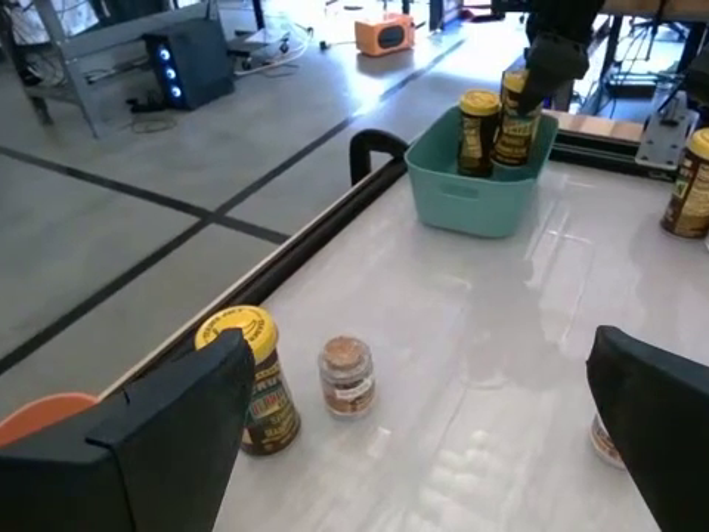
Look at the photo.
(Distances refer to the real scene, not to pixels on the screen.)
Pixel [144, 167] and pixel [173, 287] are 1.16 metres apart.
As far as I can tell, pixel [692, 144] is 0.47 metres from the camera.
The camera is separated from pixel [203, 132] by 3.01 metres.
Between pixel [144, 167] and pixel [340, 247], the object deeper in the scene is pixel [144, 167].
Taking depth into account, pixel [340, 247] and pixel [203, 148] are 2.53 metres apart.
